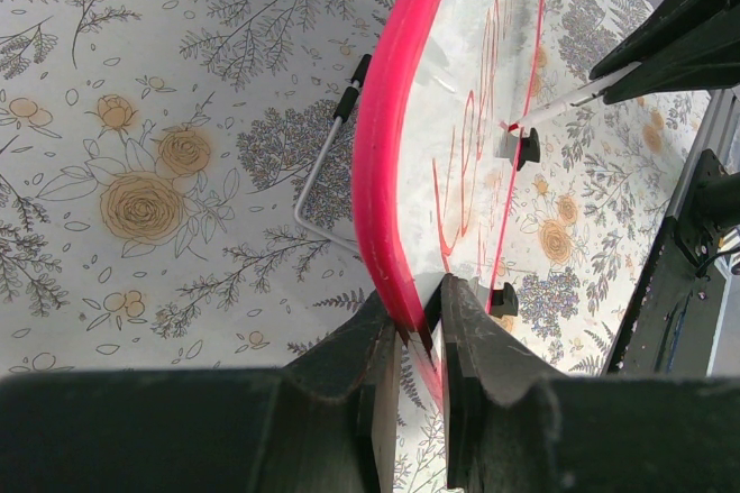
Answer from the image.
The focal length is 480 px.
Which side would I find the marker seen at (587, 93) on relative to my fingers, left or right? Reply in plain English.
Right.

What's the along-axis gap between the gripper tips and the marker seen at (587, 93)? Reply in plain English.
About 15.2 centimetres along the axis.

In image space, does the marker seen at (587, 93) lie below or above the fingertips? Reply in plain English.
In the image, the marker seen at (587, 93) is above the fingertips.

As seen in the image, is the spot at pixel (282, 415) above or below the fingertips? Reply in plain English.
In the image, the spot at pixel (282, 415) is below the fingertips.

